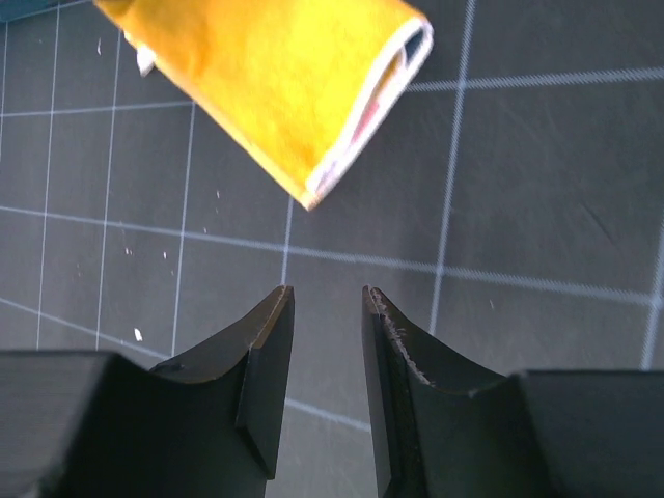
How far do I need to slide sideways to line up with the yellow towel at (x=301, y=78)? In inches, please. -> Left 0.7in.
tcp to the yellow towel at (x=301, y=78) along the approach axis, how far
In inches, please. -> 6.5in.
